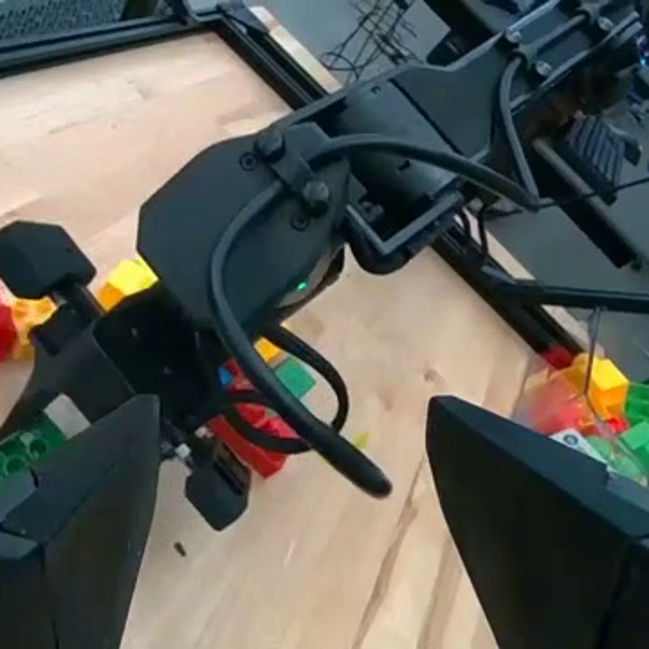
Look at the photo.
State the lateral offset of the large yellow studded plastic brick near 125,278 with respect to the gripper tips. Answer in centimeters. Leave out the unit. Use signs: + is left.
=> +9.1
